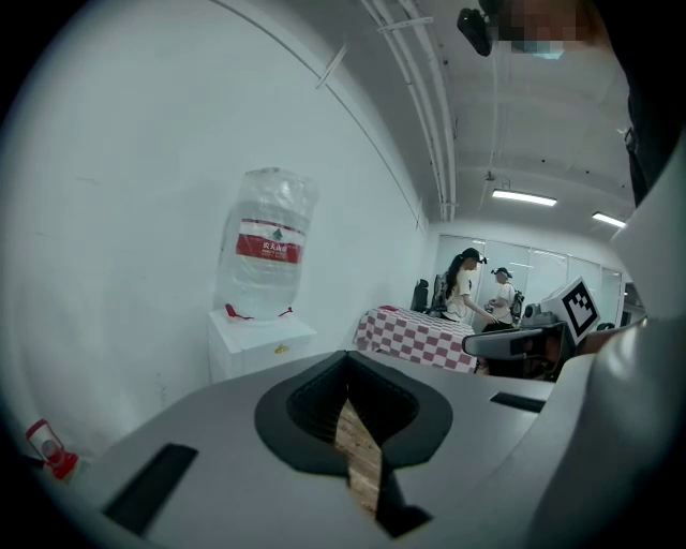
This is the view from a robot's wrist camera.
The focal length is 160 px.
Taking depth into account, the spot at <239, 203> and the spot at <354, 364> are 48.0 cm apart.
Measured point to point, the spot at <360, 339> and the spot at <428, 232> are 322.6 cm apart.
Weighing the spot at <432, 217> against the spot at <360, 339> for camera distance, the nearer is the spot at <360, 339>.
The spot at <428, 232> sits 351.0 cm from the camera.
